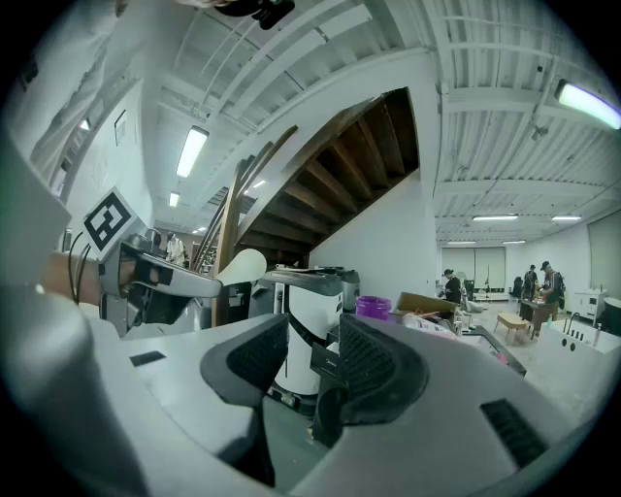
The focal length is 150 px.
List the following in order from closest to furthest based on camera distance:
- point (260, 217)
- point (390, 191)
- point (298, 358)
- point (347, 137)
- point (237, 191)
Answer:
point (298, 358) < point (347, 137) < point (260, 217) < point (237, 191) < point (390, 191)

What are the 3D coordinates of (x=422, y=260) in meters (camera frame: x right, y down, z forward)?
(1.432, 0.214, 1.612)

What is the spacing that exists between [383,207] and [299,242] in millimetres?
1393

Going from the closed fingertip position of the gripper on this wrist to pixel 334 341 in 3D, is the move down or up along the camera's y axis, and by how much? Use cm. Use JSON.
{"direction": "down", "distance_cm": 40.1}

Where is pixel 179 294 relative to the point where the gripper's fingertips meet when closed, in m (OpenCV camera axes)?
(-0.141, 0.004, 0.022)

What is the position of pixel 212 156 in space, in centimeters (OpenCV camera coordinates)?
(-154.7, -137.9, 186.3)

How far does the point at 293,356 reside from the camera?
82.5cm

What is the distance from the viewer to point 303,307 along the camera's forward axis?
884mm

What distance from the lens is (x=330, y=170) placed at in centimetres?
142.6

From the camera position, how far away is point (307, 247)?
2.513 meters

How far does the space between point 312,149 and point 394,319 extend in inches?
52.83

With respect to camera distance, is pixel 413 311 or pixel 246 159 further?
pixel 246 159

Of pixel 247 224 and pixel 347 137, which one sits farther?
pixel 247 224

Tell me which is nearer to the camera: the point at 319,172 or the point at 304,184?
the point at 319,172

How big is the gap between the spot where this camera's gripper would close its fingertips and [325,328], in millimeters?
911

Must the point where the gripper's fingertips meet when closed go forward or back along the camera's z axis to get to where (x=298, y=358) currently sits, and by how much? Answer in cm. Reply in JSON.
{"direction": "forward", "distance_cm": 70.6}

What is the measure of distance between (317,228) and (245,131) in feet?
5.277

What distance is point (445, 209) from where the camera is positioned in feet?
8.761

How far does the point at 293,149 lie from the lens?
1.432 meters

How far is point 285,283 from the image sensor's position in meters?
0.955

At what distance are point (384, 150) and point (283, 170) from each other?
44.43 inches

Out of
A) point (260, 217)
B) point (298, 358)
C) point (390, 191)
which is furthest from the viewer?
point (390, 191)

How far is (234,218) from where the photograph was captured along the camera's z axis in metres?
1.597

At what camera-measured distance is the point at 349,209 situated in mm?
1979

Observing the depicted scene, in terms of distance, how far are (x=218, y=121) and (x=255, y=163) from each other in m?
0.731

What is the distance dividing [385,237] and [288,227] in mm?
1308

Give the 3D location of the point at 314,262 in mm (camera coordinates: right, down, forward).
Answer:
(66, 313, 2451)
